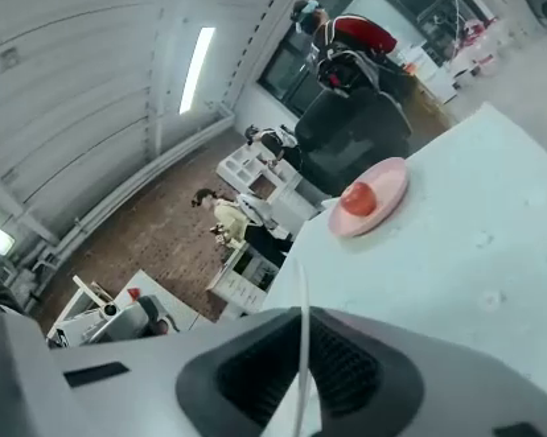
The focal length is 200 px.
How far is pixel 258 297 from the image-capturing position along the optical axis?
8.709 feet

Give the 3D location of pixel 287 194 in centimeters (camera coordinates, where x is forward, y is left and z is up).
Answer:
(347.2, -23.8, 41.6)

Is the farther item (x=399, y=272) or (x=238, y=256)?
(x=238, y=256)

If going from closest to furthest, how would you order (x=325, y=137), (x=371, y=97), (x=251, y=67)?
(x=371, y=97)
(x=325, y=137)
(x=251, y=67)

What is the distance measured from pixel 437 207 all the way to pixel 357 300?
201 mm

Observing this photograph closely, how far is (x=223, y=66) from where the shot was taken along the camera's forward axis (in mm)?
2880

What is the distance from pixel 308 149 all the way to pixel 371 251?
0.807 meters

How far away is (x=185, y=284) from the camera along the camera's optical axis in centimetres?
279.0

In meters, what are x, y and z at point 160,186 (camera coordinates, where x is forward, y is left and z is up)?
(3.170, 1.890, 0.509)

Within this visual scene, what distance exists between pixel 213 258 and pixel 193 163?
179.4 centimetres

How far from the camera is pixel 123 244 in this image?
2.599 m

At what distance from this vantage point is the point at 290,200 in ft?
11.316

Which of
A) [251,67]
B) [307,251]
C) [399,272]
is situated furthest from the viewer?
[251,67]

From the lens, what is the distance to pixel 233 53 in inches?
107.48

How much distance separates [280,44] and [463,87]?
3.078 meters

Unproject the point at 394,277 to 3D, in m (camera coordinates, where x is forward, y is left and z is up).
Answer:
(0.256, -0.176, -0.091)

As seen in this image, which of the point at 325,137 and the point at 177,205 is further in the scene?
the point at 177,205

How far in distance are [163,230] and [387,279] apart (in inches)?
128.28

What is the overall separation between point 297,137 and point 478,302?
101.8 cm

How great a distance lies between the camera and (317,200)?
3908 millimetres

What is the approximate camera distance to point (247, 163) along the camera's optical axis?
149.49 inches

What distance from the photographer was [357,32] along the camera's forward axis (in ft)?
2.757

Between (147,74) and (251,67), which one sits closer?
(147,74)
